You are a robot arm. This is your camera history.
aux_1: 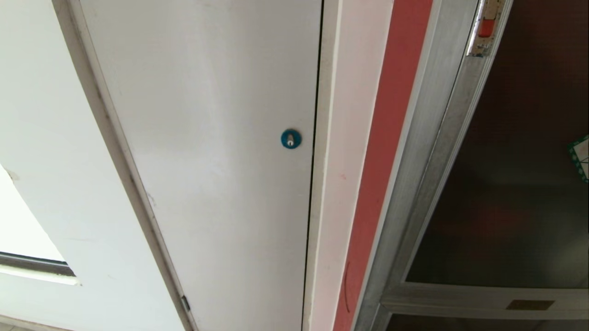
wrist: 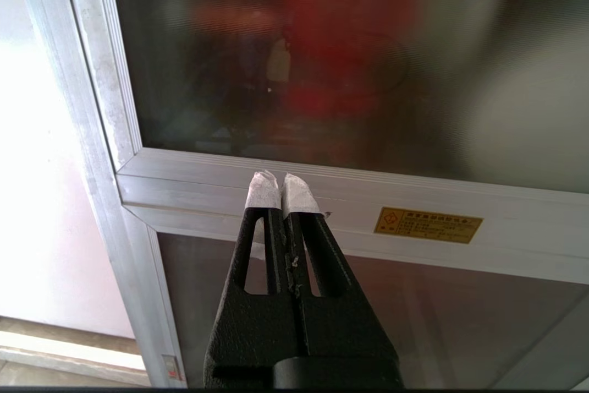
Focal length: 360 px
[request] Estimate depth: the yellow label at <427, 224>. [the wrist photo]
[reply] 32 cm.
